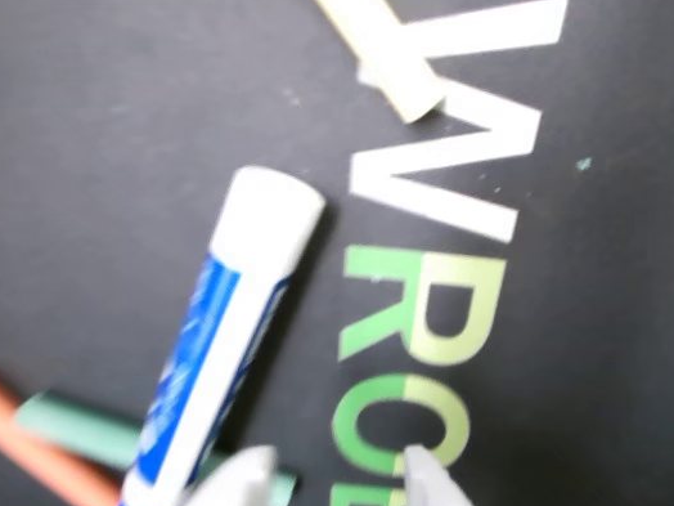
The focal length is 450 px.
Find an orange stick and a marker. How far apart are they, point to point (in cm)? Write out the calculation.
Orange stick: at (66, 474), depth: about 12.7 cm
Marker: at (269, 214), depth: about 8.5 cm
Gap in the image plane: about 9.8 cm
Depth gap = 12.7 - 8.5 = 4.2 cm
Total distance = sqrt(gap in the image plane^2 + depth gap^2) = sqrt(9.8^2 + 4.2^2) = 10.7 cm
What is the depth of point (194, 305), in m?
0.095
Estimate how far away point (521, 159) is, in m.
0.095
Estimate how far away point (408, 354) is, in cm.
11.7
